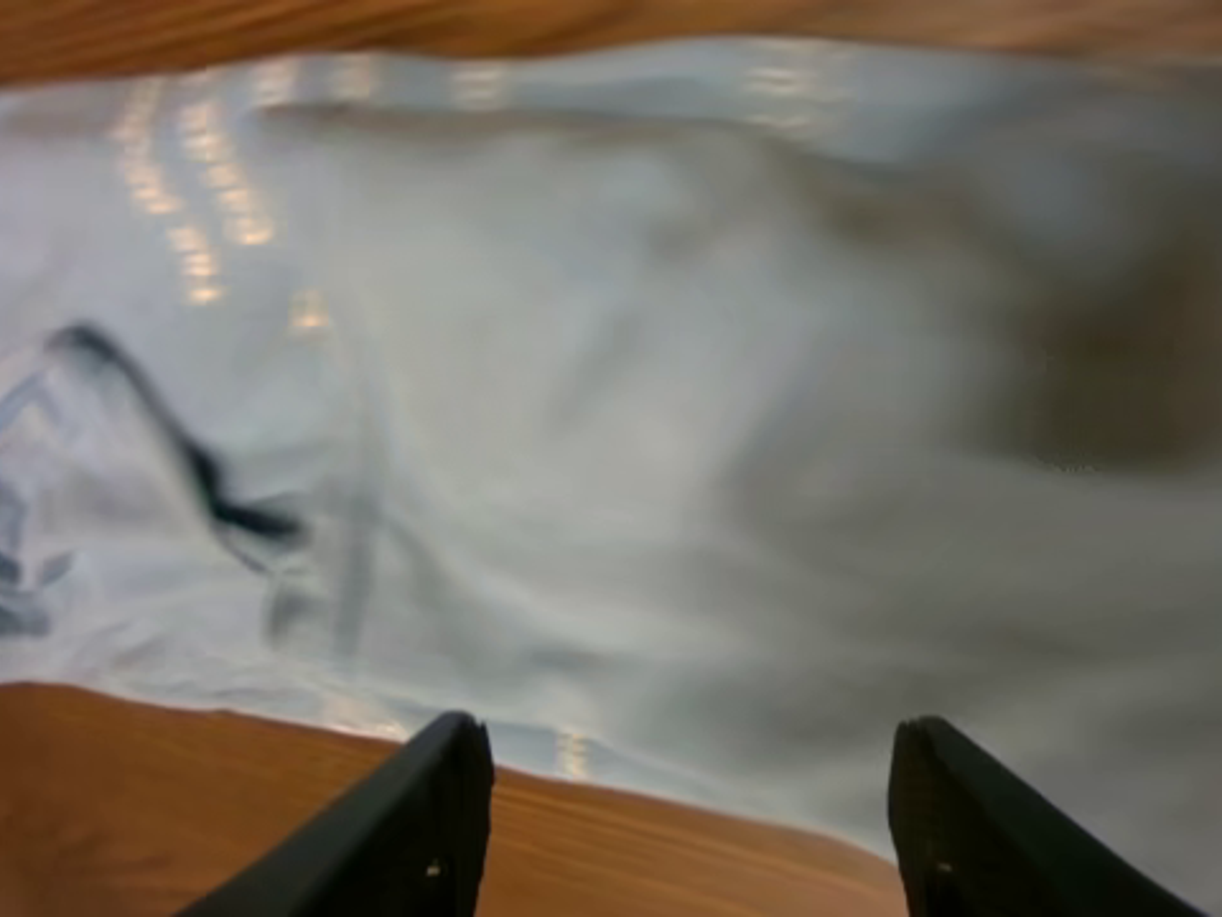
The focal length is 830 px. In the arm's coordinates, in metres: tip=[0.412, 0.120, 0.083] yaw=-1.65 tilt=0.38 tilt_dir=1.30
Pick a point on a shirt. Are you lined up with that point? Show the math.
Shirt: at (770, 383)
Spot straight below the gripper: (845, 482)
Offset right in the image ≈ -0.018 m
Offset up in the image ≈ 0.020 m
Image right, in the arm's axes = (cos(yaw), sin(yaw)) = (cos(-1.65), sin(-1.65)) = (-0.079, -0.997)
Image up, in the arm's axes = (-sin(yaw), cos(yaw)) = (0.997, -0.079)
Move = offset right · image right + offset up · image up = -0.018 · (-0.079, -0.997) + 0.020 · (0.997, -0.079) = (0.021, 0.016) m
Target = tip + move = (0.412, 0.120) + (0.021, 0.016) = (0.433, 0.136) m
Length of the move = √(0.021² + 0.016²) = 0.026 m
Lined up (within 0.02 m)? 0.026 ≥ 0.02, so no
